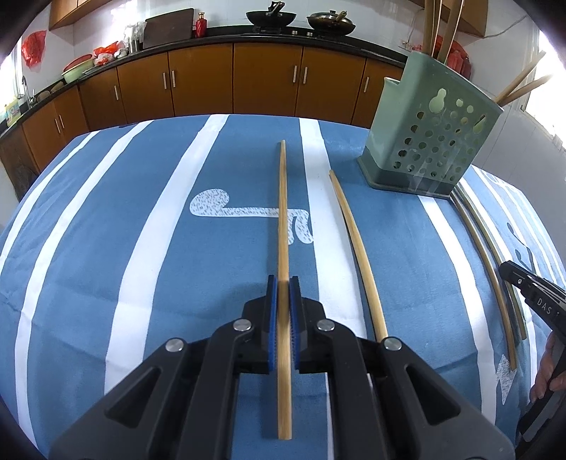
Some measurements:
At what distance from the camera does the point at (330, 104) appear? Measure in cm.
115.0 centimeters.
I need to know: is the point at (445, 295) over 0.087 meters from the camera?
Yes.
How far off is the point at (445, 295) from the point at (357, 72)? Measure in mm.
1326 millimeters.
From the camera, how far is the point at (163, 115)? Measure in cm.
108.5 centimeters.
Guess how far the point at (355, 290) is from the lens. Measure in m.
0.132 meters.
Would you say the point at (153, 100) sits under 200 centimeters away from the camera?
Yes.
